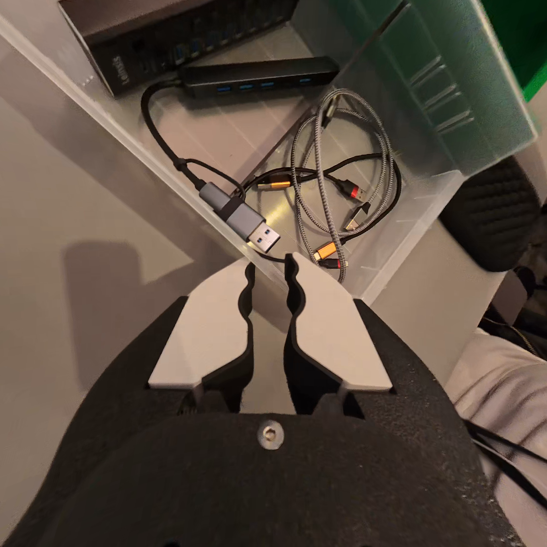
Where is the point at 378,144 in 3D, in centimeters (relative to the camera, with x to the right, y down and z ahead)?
(11.0, -13.5, 24.1)

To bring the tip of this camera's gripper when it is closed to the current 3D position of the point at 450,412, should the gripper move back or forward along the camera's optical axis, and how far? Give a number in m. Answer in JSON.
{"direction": "back", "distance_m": 0.086}

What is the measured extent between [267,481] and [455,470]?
1.54 inches

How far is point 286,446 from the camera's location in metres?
0.05

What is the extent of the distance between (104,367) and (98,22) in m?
0.23

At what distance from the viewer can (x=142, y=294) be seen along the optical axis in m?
0.19

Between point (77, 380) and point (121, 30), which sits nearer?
point (121, 30)

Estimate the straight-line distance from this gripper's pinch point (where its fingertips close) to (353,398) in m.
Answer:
0.10

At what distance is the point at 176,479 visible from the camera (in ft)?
0.14

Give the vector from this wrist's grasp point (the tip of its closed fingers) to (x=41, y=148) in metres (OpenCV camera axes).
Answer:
(-0.164, -0.080, 0.019)

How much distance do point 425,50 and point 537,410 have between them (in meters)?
0.45

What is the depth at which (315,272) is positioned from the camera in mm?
111

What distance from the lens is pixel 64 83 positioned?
10.7cm

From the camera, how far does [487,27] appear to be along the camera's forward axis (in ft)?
0.46

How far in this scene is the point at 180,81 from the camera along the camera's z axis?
170mm

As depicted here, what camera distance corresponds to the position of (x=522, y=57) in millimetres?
244

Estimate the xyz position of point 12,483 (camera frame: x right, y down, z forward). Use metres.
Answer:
(-0.200, 0.162, 0.176)

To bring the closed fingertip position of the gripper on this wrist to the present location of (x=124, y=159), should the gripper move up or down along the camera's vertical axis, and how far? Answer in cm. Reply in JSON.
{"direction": "up", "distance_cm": 8.1}

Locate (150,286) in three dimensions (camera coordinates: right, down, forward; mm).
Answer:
(-104, 11, 194)

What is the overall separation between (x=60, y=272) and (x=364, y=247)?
268 millimetres

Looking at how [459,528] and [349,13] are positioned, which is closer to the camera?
[459,528]

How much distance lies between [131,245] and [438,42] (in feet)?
0.89

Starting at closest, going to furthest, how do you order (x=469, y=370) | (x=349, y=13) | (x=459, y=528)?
(x=459, y=528) → (x=349, y=13) → (x=469, y=370)

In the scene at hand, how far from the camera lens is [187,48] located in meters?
0.16

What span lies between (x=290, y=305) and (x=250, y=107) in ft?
0.61

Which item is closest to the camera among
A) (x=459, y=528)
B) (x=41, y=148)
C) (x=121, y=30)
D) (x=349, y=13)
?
(x=459, y=528)

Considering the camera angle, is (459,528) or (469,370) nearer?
(459,528)
